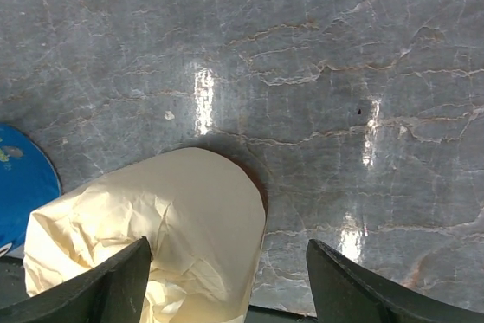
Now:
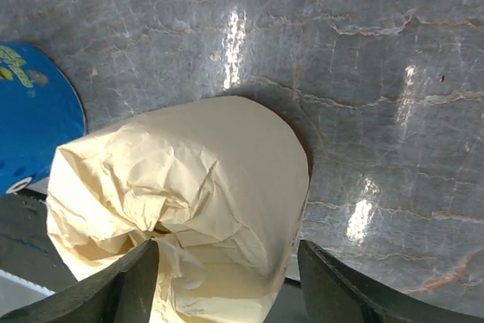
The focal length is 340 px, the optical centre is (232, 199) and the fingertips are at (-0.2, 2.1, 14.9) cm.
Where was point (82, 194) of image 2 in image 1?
[55, 252]
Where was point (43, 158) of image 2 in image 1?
[21, 224]
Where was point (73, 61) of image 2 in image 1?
[45, 134]
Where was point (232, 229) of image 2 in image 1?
[189, 263]
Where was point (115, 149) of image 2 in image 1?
[81, 209]
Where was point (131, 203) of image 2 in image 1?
[100, 255]
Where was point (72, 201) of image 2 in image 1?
[47, 258]
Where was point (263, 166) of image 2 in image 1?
[213, 204]
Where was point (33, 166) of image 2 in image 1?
[12, 233]
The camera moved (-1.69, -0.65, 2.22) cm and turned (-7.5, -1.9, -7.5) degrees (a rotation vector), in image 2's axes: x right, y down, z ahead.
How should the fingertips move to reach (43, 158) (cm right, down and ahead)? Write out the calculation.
In image 1: (21, 224)
Lens distortion: small
Corrected for the turn = (21, 224) rotated by (7.5, 1.9, 7.5) degrees = (37, 153)
Shift in x = 37 - 43 = -6 px, too small to triangulate
Estimated depth ≈ 24.3 cm
Right of the camera = (x - centre x) * depth / focal length = (43 - 232) * 24.3 / 340 = -13.5 cm
Down from the camera = (y - centre y) * depth / focal length = (158 - 199) * 24.3 / 340 = -2.9 cm
From the fingertips = (right, down, depth) - fingertips = (-13.5, -2.9, 24.3) - (-0.2, 2.1, 14.9) = (-13.3, -5.0, 9.4) cm
Between the fingers? no
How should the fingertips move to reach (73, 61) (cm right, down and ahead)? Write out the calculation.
In image 1: (45, 134)
Lens distortion: small
Corrected for the turn = (45, 134) rotated by (7.5, 1.9, 7.5) degrees = (66, 64)
Shift in x = 66 - 73 = -7 px, too small to triangulate
Estimated depth ≈ 25.3 cm
Right of the camera ≈ -12.0 cm
Down from the camera ≈ -10.3 cm
From the fingertips = (right, down, depth) - fingertips = (-12.0, -10.3, 25.3) - (-0.2, 2.1, 14.9) = (-11.8, -12.4, 10.4) cm
Between the fingers? no
